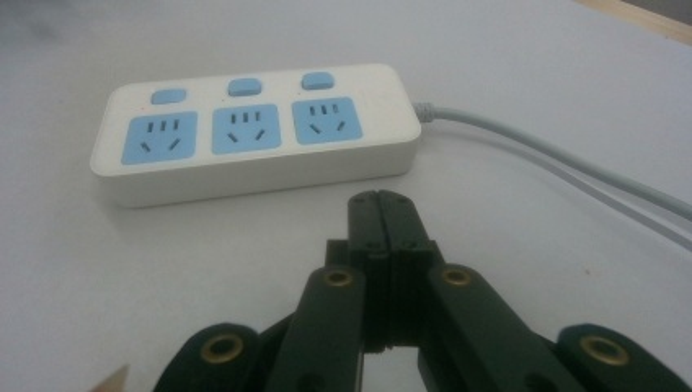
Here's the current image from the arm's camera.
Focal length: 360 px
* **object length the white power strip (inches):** 6.5
